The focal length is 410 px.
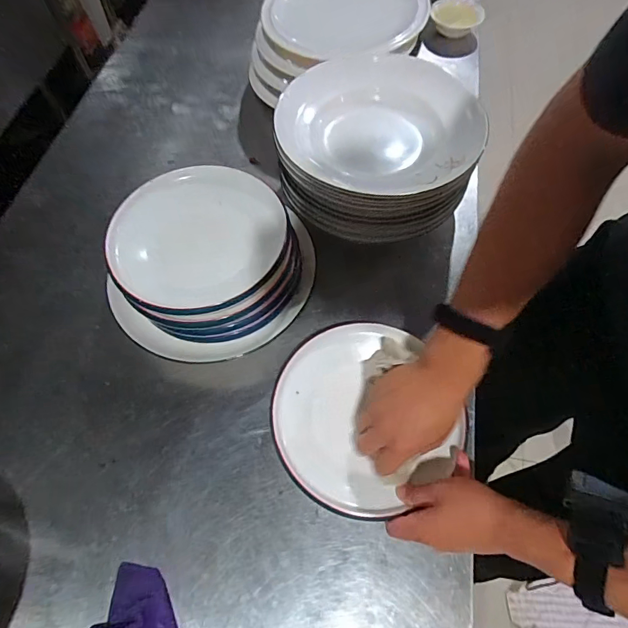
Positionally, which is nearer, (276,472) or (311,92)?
(276,472)

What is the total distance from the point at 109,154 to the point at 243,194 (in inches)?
13.68

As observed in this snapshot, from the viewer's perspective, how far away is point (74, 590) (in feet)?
1.499

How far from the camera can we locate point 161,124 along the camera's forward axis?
80.8 cm

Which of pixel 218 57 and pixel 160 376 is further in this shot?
pixel 218 57

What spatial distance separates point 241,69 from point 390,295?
2.132ft

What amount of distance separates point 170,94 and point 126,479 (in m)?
0.750

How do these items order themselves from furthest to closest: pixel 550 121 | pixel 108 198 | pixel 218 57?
pixel 218 57, pixel 108 198, pixel 550 121

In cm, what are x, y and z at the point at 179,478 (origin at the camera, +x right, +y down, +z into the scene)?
(-16.8, 20.6, 51.0)

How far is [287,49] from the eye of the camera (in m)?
0.707

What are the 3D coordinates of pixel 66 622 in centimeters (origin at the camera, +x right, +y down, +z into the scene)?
(-26.8, 33.4, 44.1)

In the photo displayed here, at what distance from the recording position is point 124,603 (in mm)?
448

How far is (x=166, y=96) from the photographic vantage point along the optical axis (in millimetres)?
848

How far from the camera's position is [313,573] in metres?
0.462

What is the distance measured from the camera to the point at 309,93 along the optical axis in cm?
63.5

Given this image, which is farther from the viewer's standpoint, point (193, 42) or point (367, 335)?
point (193, 42)

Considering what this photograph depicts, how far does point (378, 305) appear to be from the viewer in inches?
25.19

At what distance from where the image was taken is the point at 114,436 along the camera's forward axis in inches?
21.36

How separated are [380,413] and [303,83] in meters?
0.513

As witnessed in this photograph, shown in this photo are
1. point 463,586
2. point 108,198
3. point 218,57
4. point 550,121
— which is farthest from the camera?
point 218,57

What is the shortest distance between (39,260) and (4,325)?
11.9 centimetres

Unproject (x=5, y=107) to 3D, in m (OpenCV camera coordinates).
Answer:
(-1.163, -0.777, 1.536)

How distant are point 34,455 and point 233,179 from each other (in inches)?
18.04
